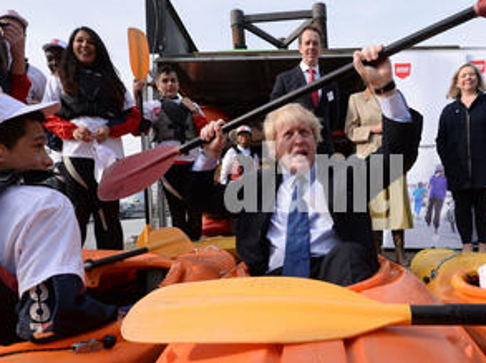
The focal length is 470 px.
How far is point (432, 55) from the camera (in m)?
4.172
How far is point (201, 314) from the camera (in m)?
1.038
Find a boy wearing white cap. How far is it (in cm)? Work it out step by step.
Pixel: (174, 133)
Edge pixels: (163, 67), (193, 239)
Size in pixels = sqrt((193 - 163)^2 + (239 - 67)^2) = 175 px
Real size ≈ 120.1 cm
Distance from the camera = focal length * real size / size in pixels = 470 * 120.1 / 175 = 322.6 cm
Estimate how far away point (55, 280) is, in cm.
109.8
